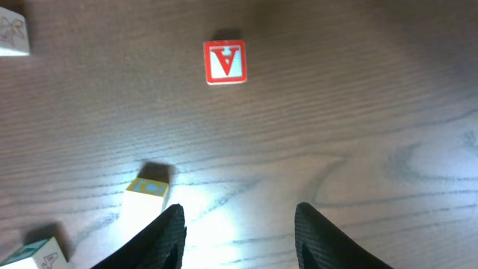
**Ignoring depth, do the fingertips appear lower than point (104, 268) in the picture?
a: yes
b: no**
b

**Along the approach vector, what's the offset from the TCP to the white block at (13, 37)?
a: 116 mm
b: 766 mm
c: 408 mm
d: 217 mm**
a

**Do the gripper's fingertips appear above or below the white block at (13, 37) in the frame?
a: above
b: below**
b

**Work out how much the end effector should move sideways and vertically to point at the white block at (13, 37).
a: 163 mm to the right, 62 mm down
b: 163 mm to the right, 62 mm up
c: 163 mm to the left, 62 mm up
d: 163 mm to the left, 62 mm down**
c

